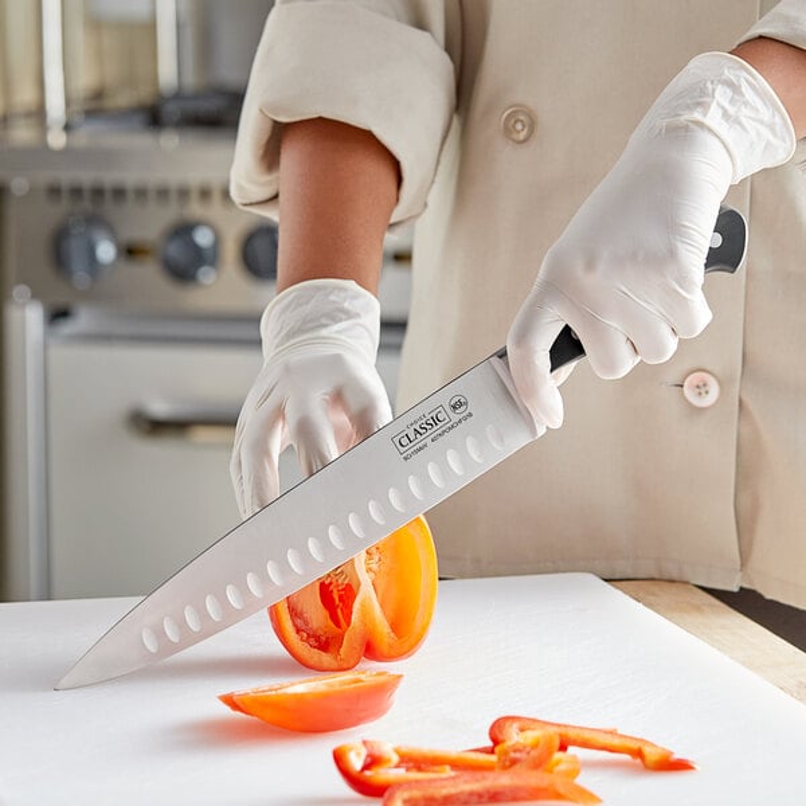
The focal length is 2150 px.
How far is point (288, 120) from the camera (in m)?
1.15
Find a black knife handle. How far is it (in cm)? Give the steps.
Position in the image: (713, 262)
Opposite edges: (499, 356), (746, 227)
Size in pixels = sqrt((746 - 499)^2 + (356 - 227)^2) = 279 px
Actual size ≈ 12.9 cm
Distance from the camera = focal length * actual size / size in pixels = 2150 * 12.9 / 279 = 99.4 cm
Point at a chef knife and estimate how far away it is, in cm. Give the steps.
Position in the image: (347, 503)
Opposite edges: (57, 685), (744, 234)
Size in pixels = sqrt((744 - 57)^2 + (685 - 234)^2) = 822 px
Actual size ≈ 38.4 cm
Distance from the camera = focal length * actual size / size in pixels = 2150 * 38.4 / 822 = 100.4 cm
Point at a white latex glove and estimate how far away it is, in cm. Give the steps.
Position in the image: (649, 231)
Opposite edges: (531, 411), (754, 70)
Size in pixels = sqrt((754 - 531)^2 + (411 - 70)^2) = 407 px
Actual size ≈ 18.5 cm
Distance from the camera = focal length * actual size / size in pixels = 2150 * 18.5 / 407 = 97.7 cm
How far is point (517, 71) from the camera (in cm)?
115.4
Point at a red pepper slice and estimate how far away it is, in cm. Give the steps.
Position in the image: (488, 789)
Opposite edges: (386, 794), (590, 791)
Size in pixels = sqrt((590 - 386)^2 + (794 - 791)^2) = 204 px
Actual size ≈ 8.2 cm
Distance from the camera = focal length * actual size / size in pixels = 2150 * 8.2 / 204 = 86.4 cm
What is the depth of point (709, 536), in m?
1.15
